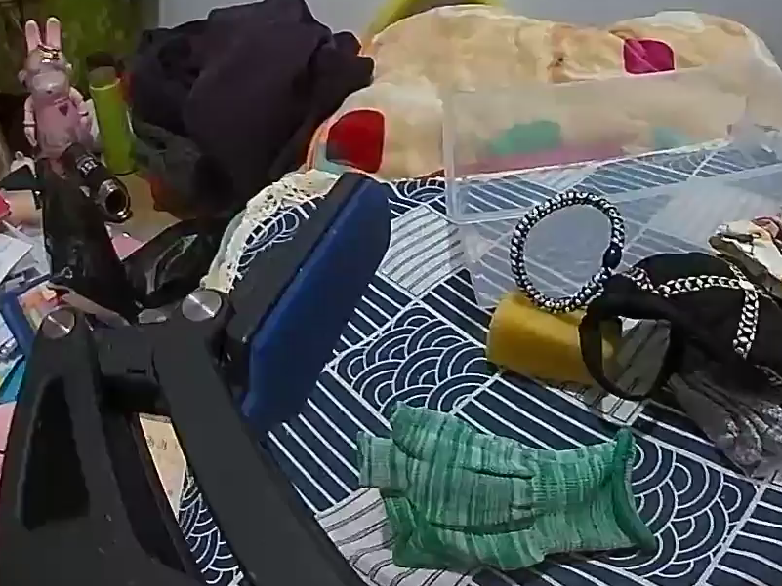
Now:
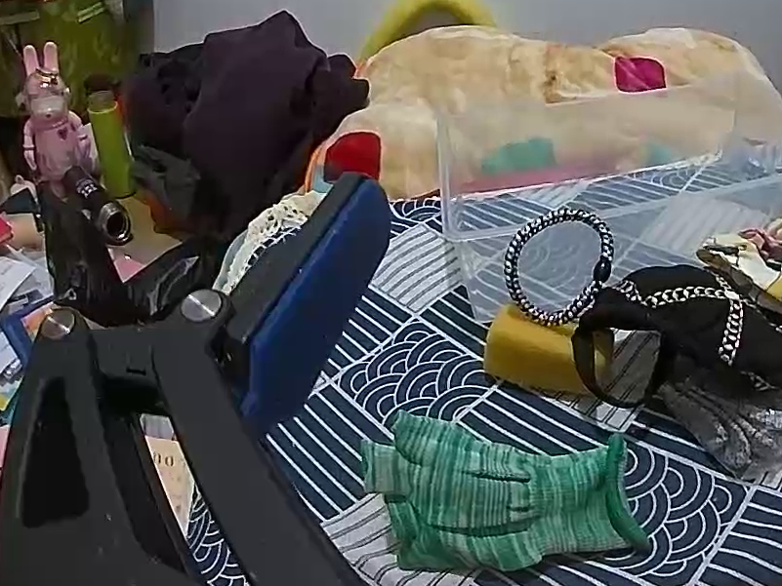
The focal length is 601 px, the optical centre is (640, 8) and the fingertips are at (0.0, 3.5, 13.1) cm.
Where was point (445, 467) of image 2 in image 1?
[444, 463]
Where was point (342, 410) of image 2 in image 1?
[339, 399]
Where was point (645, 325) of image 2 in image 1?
[655, 314]
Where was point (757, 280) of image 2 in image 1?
[772, 269]
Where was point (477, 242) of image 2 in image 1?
[482, 225]
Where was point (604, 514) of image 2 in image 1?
[609, 512]
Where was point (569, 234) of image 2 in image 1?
[578, 218]
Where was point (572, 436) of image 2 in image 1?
[578, 429]
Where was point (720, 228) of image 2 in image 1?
[733, 215]
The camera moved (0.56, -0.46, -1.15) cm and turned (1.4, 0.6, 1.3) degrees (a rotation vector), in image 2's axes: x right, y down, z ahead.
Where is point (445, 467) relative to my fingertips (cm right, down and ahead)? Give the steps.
In image 1: (444, 463)
Lens distortion: too large to triangulate
Estimated depth: about 17.1 cm
Right of the camera: about -7.5 cm
Down from the camera: about 17.6 cm
Offset = (right, down, depth) - fingertips = (-7.5, 17.6, 17.1) - (0.0, 3.5, 13.1) = (-7.5, 14.1, 4.0) cm
Between the fingers? no
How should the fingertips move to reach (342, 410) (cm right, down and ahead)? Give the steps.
In image 1: (339, 399)
Lens distortion: too large to triangulate
Estimated depth: about 24.1 cm
Right of the camera: about -16.2 cm
Down from the camera: about 21.8 cm
Offset = (right, down, depth) - fingertips = (-16.2, 21.8, 24.1) - (0.0, 3.5, 13.1) = (-16.2, 18.3, 11.0) cm
Between the fingers? no
